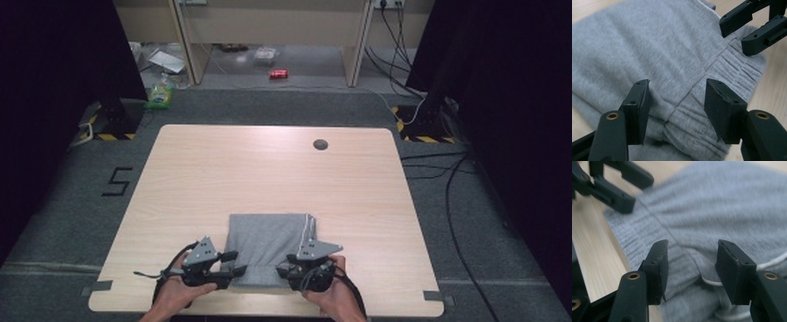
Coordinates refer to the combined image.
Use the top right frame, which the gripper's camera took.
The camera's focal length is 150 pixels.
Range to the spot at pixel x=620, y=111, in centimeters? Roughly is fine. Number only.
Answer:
7
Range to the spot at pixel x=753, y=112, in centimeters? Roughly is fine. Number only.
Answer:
7
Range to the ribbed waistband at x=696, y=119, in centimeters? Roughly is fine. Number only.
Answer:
10
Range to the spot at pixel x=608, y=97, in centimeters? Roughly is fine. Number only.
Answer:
10
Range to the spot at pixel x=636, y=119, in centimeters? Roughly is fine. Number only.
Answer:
7
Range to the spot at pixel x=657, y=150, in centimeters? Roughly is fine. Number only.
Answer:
10
